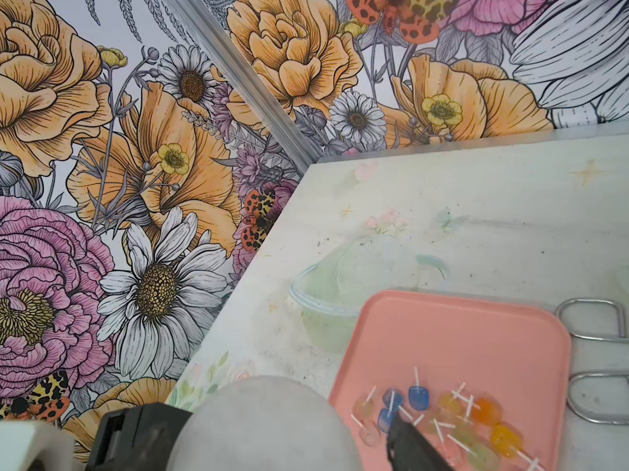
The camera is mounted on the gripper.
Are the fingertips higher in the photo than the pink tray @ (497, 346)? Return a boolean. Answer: False.
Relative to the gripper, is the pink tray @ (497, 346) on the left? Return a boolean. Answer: False
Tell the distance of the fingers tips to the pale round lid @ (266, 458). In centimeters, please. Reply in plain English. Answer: The pale round lid @ (266, 458) sits 1.8 cm from the gripper's fingertips.
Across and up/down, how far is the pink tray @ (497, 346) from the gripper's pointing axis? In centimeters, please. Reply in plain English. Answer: The in-plane displacement from the gripper axis to the pink tray @ (497, 346) amounts to 21.9 cm to the right and 14.0 cm down.
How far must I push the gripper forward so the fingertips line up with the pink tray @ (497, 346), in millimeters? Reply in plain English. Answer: Along where the gripper points, the separation between its tips and the pink tray @ (497, 346) is 195 mm.
